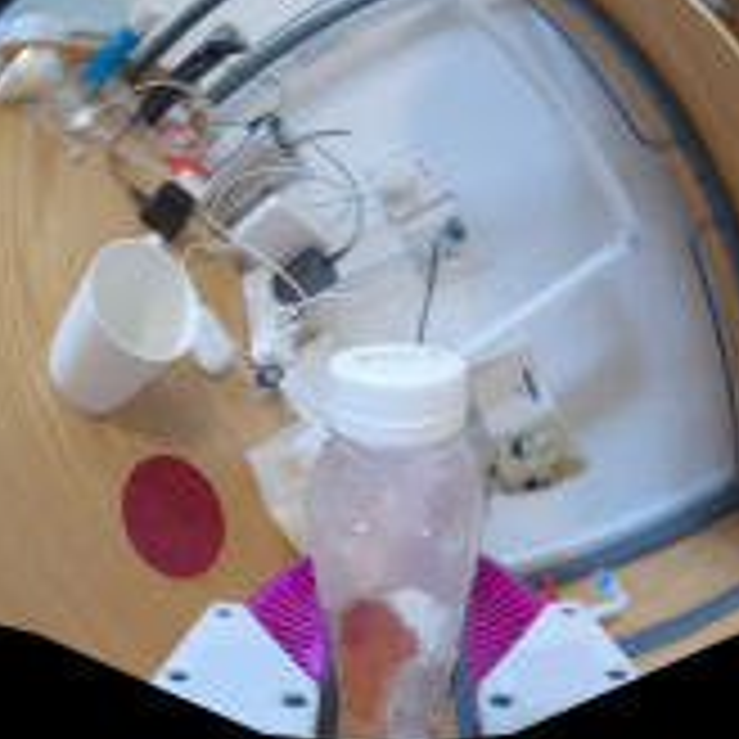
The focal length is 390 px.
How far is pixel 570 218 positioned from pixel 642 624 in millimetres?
485

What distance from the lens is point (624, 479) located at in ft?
1.401

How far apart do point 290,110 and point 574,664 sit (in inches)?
23.45

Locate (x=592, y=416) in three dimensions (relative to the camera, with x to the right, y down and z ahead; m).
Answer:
(0.273, 0.055, 0.427)

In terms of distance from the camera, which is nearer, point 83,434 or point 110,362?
point 110,362

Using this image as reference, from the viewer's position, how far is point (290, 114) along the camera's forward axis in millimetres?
449

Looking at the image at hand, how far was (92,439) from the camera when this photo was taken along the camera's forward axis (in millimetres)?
201

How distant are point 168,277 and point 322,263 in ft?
0.633

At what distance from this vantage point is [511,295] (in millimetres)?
427

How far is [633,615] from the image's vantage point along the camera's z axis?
31.9 cm

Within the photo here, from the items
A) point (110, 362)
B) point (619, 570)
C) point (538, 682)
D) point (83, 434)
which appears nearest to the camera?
point (538, 682)

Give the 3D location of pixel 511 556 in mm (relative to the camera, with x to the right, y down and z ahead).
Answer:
(205, 271, 502)

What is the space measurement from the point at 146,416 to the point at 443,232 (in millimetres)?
357

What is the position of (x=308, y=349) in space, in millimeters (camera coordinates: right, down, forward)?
(-68, -23, 439)

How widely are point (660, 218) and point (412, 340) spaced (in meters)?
0.349

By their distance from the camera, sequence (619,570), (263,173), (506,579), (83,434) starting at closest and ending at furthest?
(506,579) < (83,434) < (263,173) < (619,570)

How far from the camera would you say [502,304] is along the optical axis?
433 millimetres

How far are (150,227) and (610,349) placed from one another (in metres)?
0.504

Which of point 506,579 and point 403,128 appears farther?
point 403,128

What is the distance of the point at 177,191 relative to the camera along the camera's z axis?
29.1 centimetres

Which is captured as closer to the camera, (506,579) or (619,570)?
(506,579)

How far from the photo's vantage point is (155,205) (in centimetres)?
29.0

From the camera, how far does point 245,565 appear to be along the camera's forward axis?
263 mm
